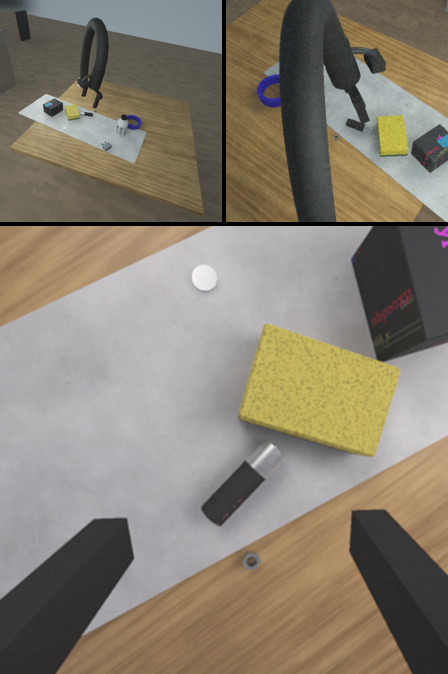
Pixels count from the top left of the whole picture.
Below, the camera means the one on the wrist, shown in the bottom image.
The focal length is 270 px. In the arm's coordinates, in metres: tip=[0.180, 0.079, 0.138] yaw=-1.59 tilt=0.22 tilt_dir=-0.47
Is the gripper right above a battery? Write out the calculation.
Battery: pixel (243, 483)
Spot straight below the gripper: (237, 493)
Gap right in the image ≈ 0.004 m
Gap up in the image ≈ 0.007 m
Image right, in the arm's axes = (cos(yaw), sin(yaw)) = (cos(-1.59), sin(-1.59)) = (-0.019, -1.000)
Image up, in the arm's axes = (-sin(yaw), cos(yaw)) = (1.000, -0.019)
Move = gap right · image right + gap up · image up = 0.004 · (-0.019, -1.000) + 0.007 · (1.000, -0.019) = (0.007, -0.004) m
Goal = tip + move = (0.180, 0.079) + (0.007, -0.004) = (0.187, 0.075) m
Length of the move = √(0.007² + (-0.004)²) = 0.008 m
Lined up (within 0.02 m)? 0.008 < 0.02, so yes
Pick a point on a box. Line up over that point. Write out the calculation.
Box: pixel (433, 285)
Spot straight below the gripper: (237, 493)
Gap right in the image ≈ 0.121 m
Gap up in the image ≈ 0.126 m
Image right, in the arm's axes = (cos(yaw), sin(yaw)) = (cos(-1.59), sin(-1.59)) = (-0.019, -1.000)
Image up, in the arm's axes = (-sin(yaw), cos(yaw)) = (1.000, -0.019)
Move = gap right · image right + gap up · image up = 0.121 · (-0.019, -1.000) + 0.126 · (1.000, -0.019) = (0.124, -0.123) m
Goal = tip + move = (0.180, 0.079) + (0.124, -0.123) = (0.304, -0.044) m
Length of the move = √(0.124² + (-0.123)²) = 0.175 m
Already lined up (within 0.02 m)? 0.175 ≥ 0.02, so no
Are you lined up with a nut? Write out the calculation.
Nut: pixel (253, 564)
Spot straight below the gripper: (237, 493)
Gap right in the image ≈ 0.010 m
Gap up in the image ≈ -0.064 m
Image right, in the arm's axes = (cos(yaw), sin(yaw)) = (cos(-1.59), sin(-1.59)) = (-0.019, -1.000)
Image up, in the arm's axes = (-sin(yaw), cos(yaw)) = (1.000, -0.019)
Move = gap right · image right + gap up · image up = 0.010 · (-0.019, -1.000) + (-0.064) · (1.000, -0.019) = (-0.064, -0.009) m
Goal = tip + move = (0.180, 0.079) + (-0.064, -0.009) = (0.116, 0.070) m
Length of the move = √((-0.064)² + (-0.009)²) = 0.065 m
Lined up (within 0.02 m)? 0.065 ≥ 0.02, so no
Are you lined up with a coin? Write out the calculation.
Coin: pixel (204, 278)
Spot straight below the gripper: (237, 493)
Gap right in the image ≈ -0.018 m
Gap up in the image ≈ 0.157 m
Image right, in the arm's axes = (cos(yaw), sin(yaw)) = (cos(-1.59), sin(-1.59)) = (-0.019, -1.000)
Image up, in the arm's axes = (-sin(yaw), cos(yaw)) = (1.000, -0.019)
Move = gap right · image right + gap up · image up = -0.018 · (-0.019, -1.000) + 0.157 · (1.000, -0.019) = (0.157, 0.015) m
Goal = tip + move = (0.180, 0.079) + (0.157, 0.015) = (0.337, 0.094) m
Length of the move = √(0.157² + 0.015²) = 0.158 m
Lined up (within 0.02 m)? 0.158 ≥ 0.02, so no
